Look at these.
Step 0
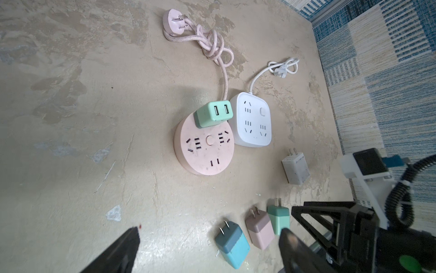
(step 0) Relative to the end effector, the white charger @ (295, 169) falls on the right.
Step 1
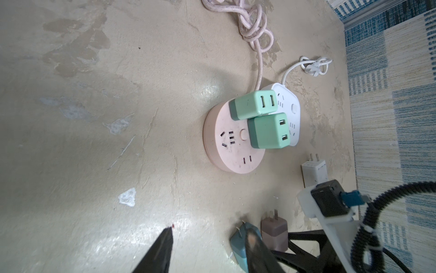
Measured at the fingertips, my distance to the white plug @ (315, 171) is 13 inches.
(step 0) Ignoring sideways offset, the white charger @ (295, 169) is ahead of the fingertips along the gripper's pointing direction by 8 inches.
